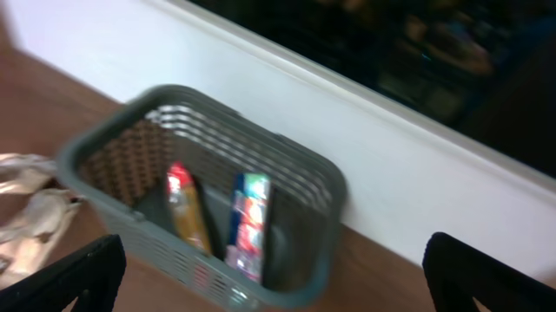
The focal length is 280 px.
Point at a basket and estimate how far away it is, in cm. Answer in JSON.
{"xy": [175, 126], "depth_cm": 61.1}
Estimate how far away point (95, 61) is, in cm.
82.2
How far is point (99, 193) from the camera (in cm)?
38.5
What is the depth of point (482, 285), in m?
0.069
